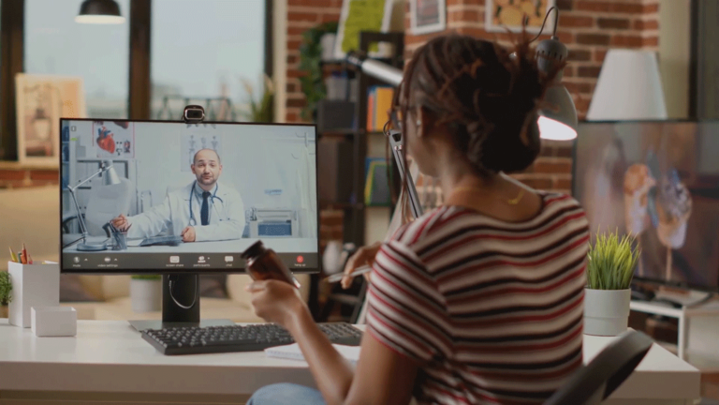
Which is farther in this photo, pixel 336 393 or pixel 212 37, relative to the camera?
pixel 212 37

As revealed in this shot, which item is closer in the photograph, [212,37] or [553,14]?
[553,14]

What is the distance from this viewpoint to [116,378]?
1414 mm

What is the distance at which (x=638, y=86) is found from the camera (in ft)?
11.7

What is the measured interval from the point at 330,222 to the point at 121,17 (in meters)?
1.79

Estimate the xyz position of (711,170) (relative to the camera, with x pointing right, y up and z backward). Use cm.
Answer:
(127, 12, -306)

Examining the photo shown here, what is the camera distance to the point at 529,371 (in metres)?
1.06

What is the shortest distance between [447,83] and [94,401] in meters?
0.98

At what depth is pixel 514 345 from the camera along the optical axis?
1.05 meters

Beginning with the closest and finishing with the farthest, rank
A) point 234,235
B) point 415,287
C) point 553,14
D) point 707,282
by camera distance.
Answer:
point 415,287, point 234,235, point 707,282, point 553,14

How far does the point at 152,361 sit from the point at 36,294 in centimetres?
44

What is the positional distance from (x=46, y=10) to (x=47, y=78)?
0.43m

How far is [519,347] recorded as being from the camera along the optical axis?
1.05 metres

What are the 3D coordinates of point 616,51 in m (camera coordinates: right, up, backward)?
(1.10, 0.65, -3.62)

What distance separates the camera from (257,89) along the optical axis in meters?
5.57

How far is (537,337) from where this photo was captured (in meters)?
1.06

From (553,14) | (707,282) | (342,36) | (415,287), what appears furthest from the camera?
(342,36)

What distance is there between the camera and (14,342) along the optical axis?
159 cm

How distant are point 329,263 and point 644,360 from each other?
128 inches

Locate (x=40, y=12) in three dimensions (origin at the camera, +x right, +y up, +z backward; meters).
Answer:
(-1.97, 1.17, -5.23)

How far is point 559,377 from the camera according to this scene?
1089mm

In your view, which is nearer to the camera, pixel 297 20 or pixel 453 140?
pixel 453 140

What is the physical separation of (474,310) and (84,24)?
15.9 ft
